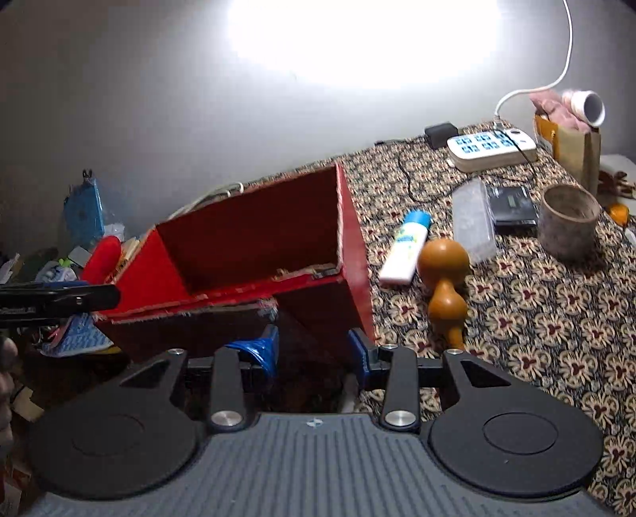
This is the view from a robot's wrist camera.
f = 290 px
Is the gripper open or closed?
The gripper is open, with its two fingers apart.

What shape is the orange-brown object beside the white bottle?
Like a gourd, with two rounded bulbs

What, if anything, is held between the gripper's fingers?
The gripper does not appear to be holding anything.

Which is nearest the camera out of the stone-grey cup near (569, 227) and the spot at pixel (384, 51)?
The stone-grey cup near (569, 227)

